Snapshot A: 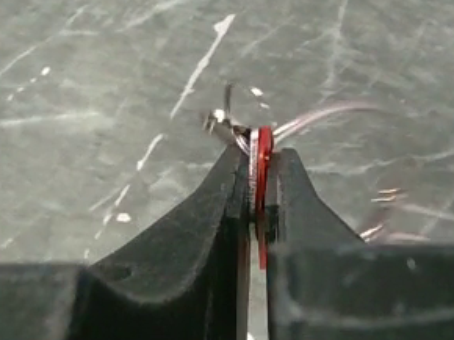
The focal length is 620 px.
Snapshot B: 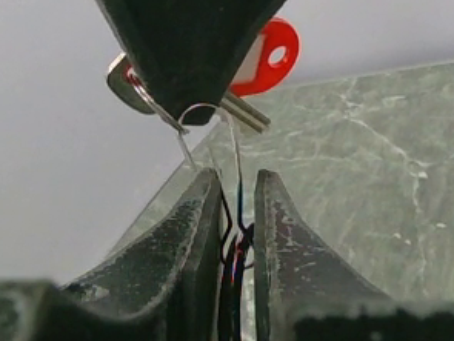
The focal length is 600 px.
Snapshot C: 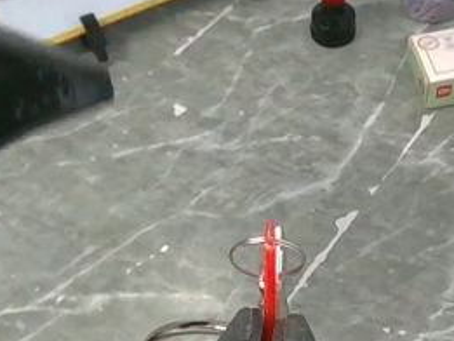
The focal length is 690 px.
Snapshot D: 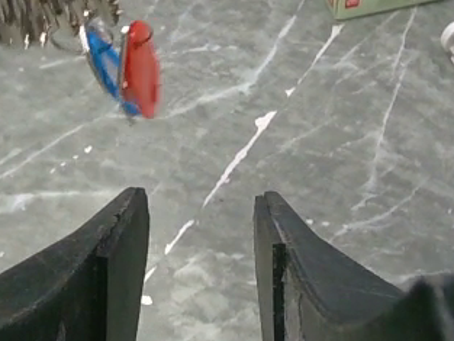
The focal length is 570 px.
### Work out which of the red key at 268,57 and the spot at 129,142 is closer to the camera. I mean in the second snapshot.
Of the red key at 268,57 and the spot at 129,142, nearest the camera position is the red key at 268,57.

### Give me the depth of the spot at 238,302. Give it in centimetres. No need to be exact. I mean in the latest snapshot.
The estimated depth of the spot at 238,302 from the camera is 36 centimetres.

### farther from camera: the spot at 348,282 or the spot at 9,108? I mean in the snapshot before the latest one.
Between the spot at 9,108 and the spot at 348,282, the one that lies farther from the camera is the spot at 348,282.

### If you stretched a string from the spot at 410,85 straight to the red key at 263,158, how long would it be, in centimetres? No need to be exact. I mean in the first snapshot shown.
The vector from the spot at 410,85 to the red key at 263,158 has a length of 35 centimetres.

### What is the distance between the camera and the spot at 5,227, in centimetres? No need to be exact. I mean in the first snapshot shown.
The camera sees the spot at 5,227 at a depth of 42 centimetres.

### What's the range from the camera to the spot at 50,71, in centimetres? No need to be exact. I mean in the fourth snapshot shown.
The distance between the lens and the spot at 50,71 is 48 centimetres.

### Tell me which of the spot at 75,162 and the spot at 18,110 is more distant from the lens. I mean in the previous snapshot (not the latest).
Of the spot at 75,162 and the spot at 18,110, the one with the larger depth is the spot at 75,162.

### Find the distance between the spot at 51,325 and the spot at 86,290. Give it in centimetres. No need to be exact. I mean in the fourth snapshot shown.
Going straight from the spot at 51,325 to the spot at 86,290 covers 2 centimetres.

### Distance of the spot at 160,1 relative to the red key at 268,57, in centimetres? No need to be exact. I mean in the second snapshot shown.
The distance of the red key at 268,57 from the spot at 160,1 is about 5 centimetres.

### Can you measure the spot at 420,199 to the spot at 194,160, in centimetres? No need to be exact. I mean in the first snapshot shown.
Going straight from the spot at 420,199 to the spot at 194,160 covers 16 centimetres.

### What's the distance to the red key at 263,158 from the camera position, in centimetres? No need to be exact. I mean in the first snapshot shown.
The picture puts the red key at 263,158 at a depth of 13 centimetres.

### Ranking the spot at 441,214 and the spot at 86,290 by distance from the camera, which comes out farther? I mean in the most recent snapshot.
Of the pair the spot at 441,214 and the spot at 86,290, the one farther out is the spot at 441,214.

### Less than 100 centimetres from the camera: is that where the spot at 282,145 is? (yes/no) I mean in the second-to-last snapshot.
Yes

